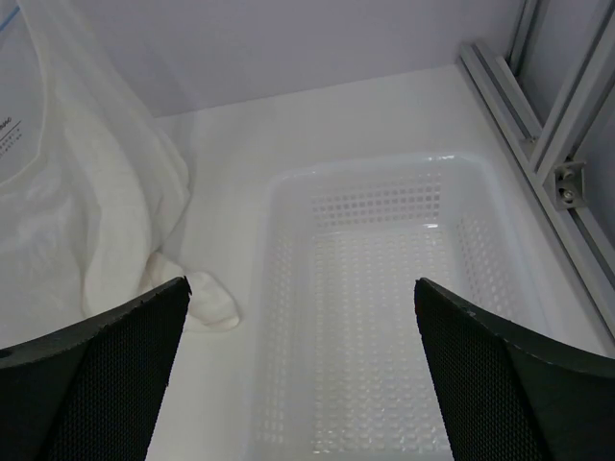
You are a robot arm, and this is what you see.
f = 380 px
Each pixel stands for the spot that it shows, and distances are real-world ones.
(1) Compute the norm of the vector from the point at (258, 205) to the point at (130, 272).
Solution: 20.8 cm.
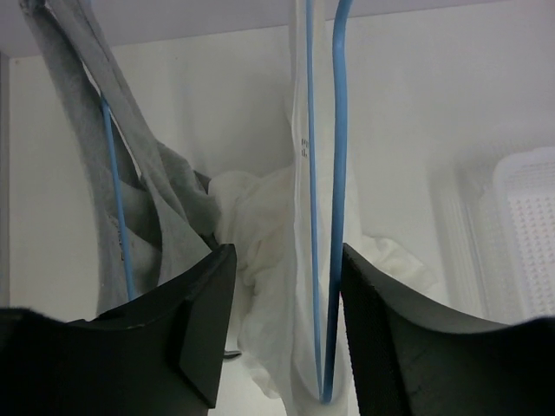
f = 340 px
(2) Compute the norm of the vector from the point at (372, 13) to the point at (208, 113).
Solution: 32.6 cm.
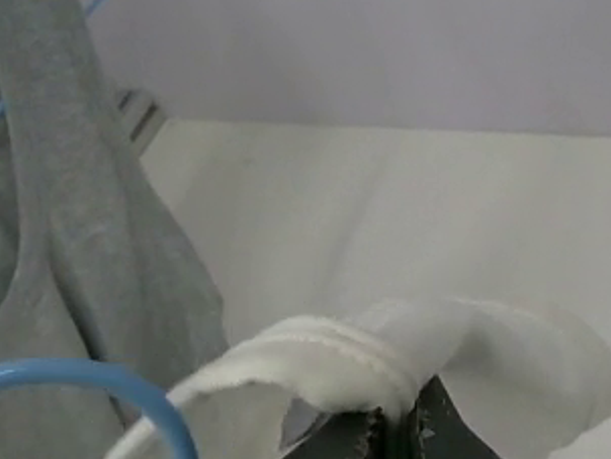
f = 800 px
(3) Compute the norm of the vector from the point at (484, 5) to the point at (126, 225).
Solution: 30.4 cm.
